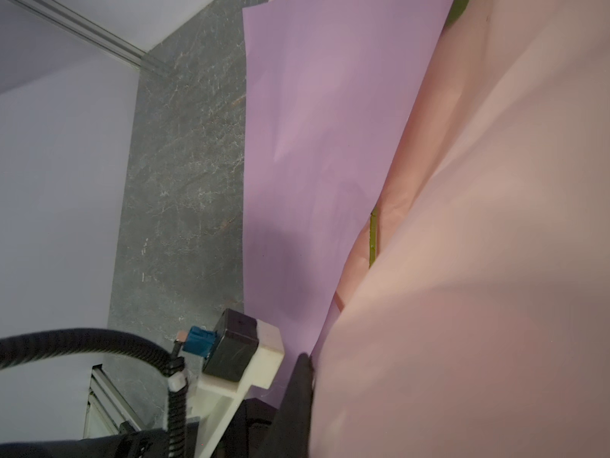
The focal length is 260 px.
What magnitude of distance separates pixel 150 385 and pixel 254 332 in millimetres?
418

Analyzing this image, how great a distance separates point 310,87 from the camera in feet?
0.773

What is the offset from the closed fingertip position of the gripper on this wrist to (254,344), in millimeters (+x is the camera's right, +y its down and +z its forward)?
(-34, 22, 73)

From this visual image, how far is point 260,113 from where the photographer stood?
0.289m

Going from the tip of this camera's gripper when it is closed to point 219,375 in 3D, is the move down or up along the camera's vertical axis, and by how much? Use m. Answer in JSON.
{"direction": "down", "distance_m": 0.040}

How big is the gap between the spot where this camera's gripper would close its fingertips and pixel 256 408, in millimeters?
153

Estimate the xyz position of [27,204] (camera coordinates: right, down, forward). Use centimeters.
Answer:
(-56.2, -4.8, 54.2)

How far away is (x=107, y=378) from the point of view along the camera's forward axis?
59.1 centimetres

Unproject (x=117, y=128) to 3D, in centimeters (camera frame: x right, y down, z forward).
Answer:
(-45.9, -23.3, 64.0)

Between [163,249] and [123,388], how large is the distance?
287 millimetres

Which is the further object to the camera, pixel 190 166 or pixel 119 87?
pixel 119 87

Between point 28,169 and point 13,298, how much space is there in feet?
0.799

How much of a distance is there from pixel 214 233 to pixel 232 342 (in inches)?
9.60

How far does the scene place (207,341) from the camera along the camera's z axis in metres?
0.169

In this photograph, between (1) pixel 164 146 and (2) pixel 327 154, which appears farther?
(1) pixel 164 146

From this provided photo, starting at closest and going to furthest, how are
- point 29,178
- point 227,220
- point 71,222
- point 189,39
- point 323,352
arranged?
point 323,352
point 227,220
point 189,39
point 29,178
point 71,222

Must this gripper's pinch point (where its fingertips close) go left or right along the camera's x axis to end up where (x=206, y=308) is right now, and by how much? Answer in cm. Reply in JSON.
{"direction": "left", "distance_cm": 14.3}

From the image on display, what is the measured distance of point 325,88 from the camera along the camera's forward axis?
0.738ft

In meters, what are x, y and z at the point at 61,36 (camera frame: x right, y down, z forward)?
(-0.525, -0.388, 0.561)

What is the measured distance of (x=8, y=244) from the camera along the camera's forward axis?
0.528 metres

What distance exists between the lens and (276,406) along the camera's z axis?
0.254m

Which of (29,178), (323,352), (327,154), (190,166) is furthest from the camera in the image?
(29,178)

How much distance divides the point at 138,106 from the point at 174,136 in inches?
8.82

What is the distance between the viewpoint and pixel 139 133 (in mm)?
602

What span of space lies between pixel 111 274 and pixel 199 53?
52.2cm

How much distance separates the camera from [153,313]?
0.482 m

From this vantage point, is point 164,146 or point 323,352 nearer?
point 323,352
